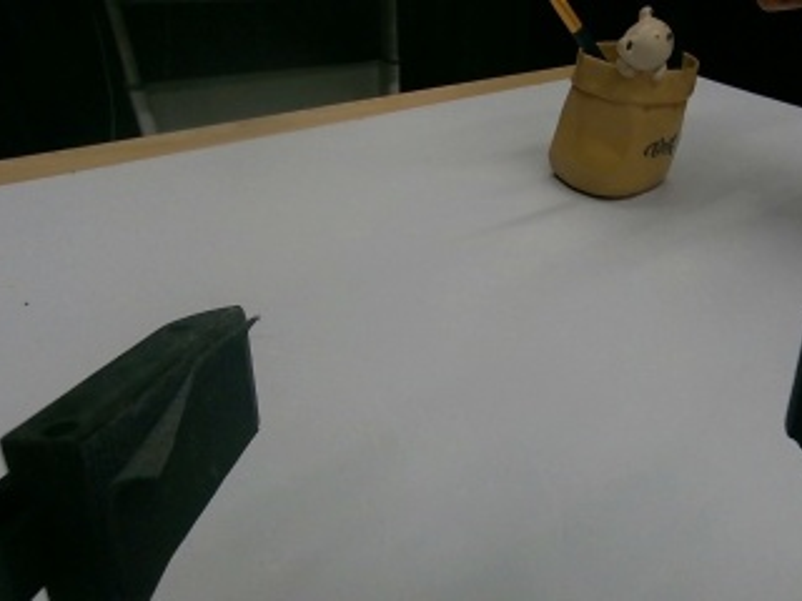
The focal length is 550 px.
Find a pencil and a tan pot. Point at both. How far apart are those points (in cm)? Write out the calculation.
Pencil: at (585, 36), depth ≈ 31.3 cm
Tan pot: at (615, 141), depth ≈ 32.1 cm
Offset in the image plane ≈ 6.2 cm
Depth offset = 32.1 − 31.3 = 0.8 cm
Total distance = √(offset in the image plane² + depth offset²) = √(6.2² + 0.8²) = 6.3 cm
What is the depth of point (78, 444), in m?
0.05
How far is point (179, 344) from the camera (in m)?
0.08
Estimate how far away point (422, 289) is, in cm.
26.0
